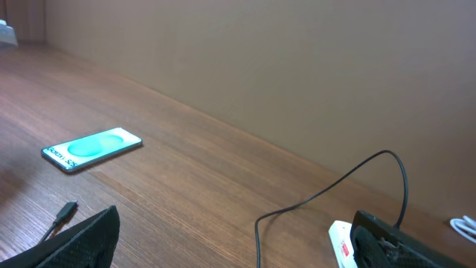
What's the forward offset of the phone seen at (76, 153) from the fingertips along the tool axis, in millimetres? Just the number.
255
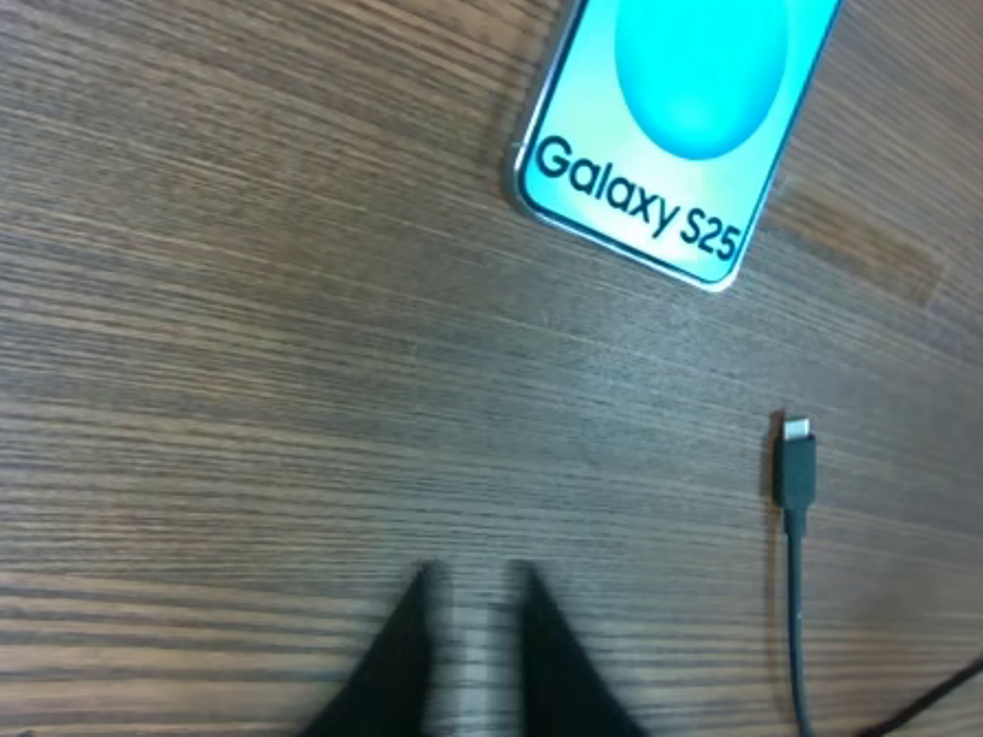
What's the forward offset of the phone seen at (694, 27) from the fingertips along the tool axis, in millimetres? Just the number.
105
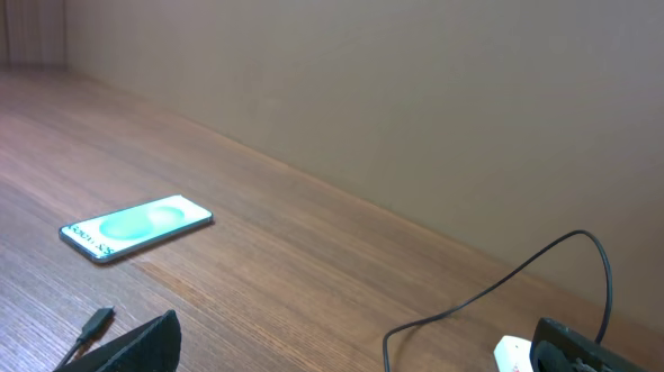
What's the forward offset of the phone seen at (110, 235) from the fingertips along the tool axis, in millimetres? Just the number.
251
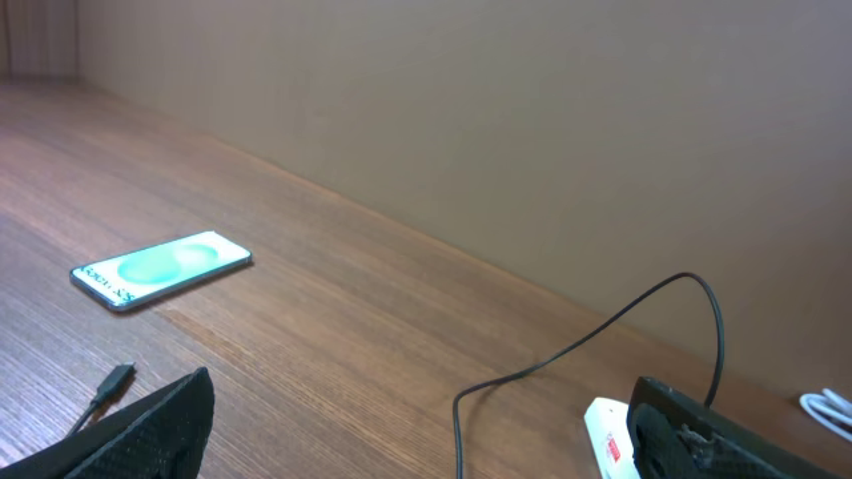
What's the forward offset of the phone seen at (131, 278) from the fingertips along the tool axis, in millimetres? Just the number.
251
